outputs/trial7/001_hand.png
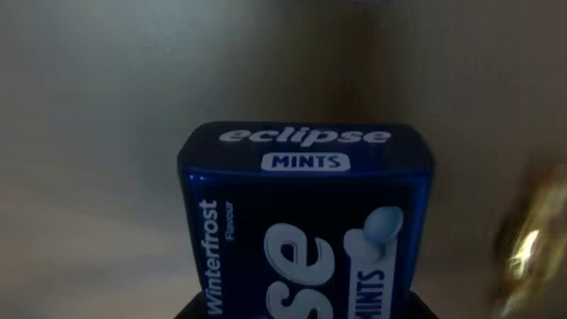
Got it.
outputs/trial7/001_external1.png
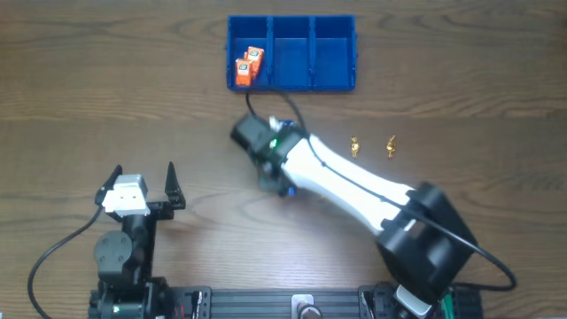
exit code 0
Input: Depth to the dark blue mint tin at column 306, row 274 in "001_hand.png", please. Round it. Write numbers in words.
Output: Three inches
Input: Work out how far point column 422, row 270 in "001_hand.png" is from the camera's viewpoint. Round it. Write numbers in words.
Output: Seven inches
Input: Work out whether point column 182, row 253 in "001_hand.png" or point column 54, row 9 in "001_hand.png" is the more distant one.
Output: Point column 182, row 253 in "001_hand.png"
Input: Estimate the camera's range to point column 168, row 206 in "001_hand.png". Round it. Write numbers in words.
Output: Six inches
